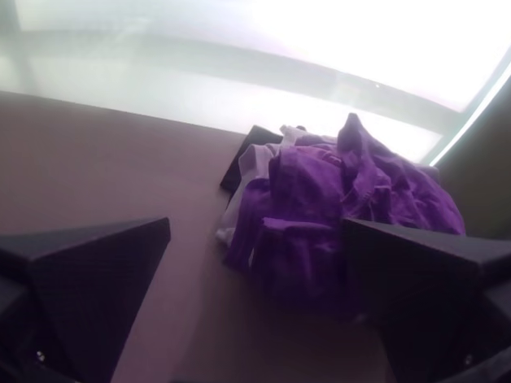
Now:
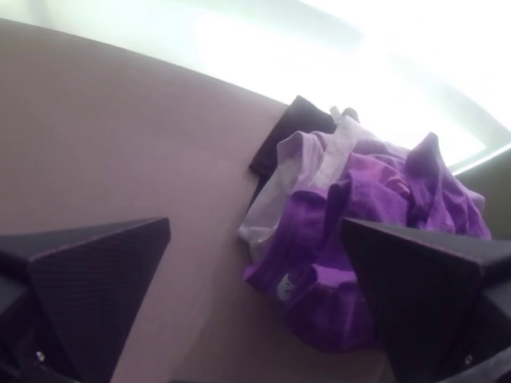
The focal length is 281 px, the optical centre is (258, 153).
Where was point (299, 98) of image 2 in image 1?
[254, 127]
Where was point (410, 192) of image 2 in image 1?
[341, 160]
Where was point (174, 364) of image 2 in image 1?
[174, 364]
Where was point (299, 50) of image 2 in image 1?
[250, 89]
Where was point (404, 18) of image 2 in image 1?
[328, 40]
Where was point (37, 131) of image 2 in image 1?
[41, 176]
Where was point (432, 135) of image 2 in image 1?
[353, 115]
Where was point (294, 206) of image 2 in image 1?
[249, 192]
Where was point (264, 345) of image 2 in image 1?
[256, 337]
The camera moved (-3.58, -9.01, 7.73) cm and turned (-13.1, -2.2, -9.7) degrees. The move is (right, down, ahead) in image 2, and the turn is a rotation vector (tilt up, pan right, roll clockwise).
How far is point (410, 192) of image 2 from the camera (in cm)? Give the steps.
Match in image 1: (341, 160)
Lens distortion: too large to triangulate
Estimated depth ≈ 26.2 cm
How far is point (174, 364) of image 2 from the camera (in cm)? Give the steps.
Match in image 1: (174, 364)
Lens distortion: too large to triangulate
Estimated depth ≈ 29.7 cm
